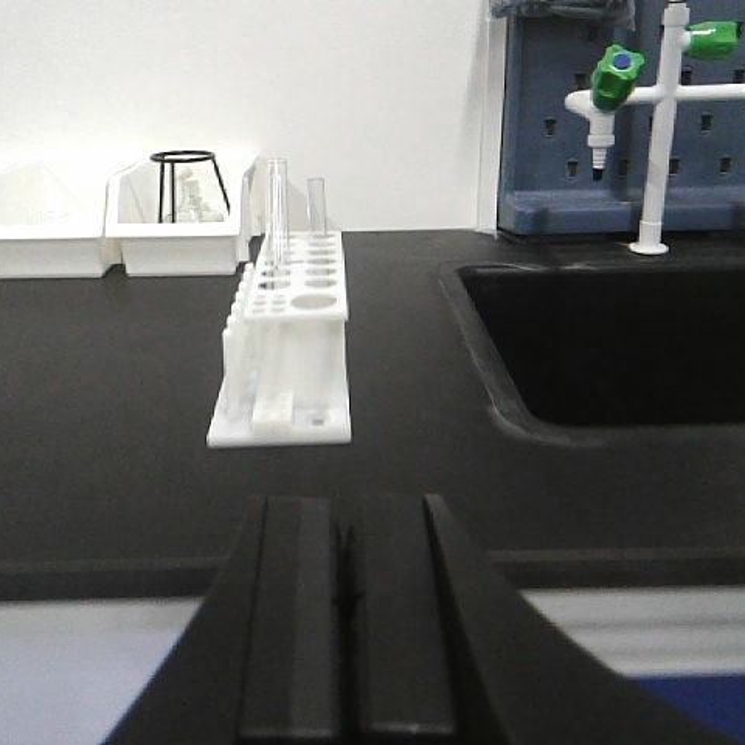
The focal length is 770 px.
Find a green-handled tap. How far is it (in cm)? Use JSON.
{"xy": [618, 70], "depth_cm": 70.6}
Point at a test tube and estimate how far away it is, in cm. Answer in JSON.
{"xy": [315, 185], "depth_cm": 107.5}
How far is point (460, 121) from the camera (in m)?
1.061
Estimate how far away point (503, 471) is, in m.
0.489
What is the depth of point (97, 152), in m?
1.078
